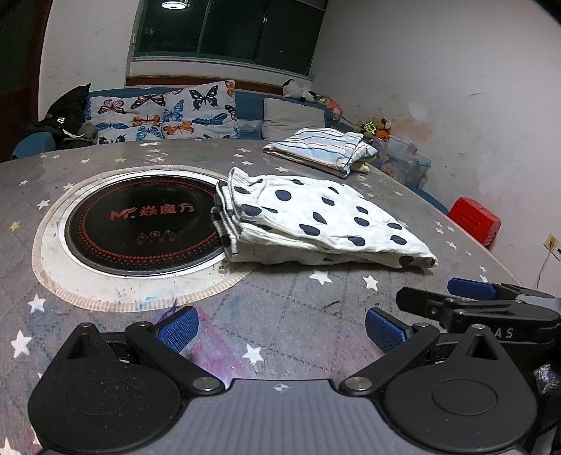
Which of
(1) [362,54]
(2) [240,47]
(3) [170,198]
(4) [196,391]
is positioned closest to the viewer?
(4) [196,391]

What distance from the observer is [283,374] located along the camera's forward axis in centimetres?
16.6

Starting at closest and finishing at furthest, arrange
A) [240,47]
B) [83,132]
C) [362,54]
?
1. [83,132]
2. [362,54]
3. [240,47]

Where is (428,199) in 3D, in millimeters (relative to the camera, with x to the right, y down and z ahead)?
(1020, -320, 1608)

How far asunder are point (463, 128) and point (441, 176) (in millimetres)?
406

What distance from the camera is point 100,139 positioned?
1.263m

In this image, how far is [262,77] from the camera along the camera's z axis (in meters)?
2.368

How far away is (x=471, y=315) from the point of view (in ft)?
0.398

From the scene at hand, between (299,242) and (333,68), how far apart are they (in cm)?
287.7

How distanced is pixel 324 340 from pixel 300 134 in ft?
1.951

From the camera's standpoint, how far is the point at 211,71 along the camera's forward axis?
2102 millimetres

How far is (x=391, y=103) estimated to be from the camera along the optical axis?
6.060ft

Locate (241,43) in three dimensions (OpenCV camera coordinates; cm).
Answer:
(-45.1, -216.8, 215.4)

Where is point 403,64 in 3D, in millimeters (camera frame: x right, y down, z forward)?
(1007, -1508, 1621)

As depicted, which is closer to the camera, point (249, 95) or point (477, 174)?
point (477, 174)

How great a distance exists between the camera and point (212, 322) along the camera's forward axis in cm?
19.0

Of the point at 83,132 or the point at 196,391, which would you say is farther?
the point at 83,132

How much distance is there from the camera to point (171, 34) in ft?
5.781

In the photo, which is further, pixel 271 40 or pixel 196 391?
pixel 271 40

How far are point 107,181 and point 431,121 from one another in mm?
2036

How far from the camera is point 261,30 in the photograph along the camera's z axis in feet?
6.980

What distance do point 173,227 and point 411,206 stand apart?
0.467m

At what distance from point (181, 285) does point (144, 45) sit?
278.9 cm
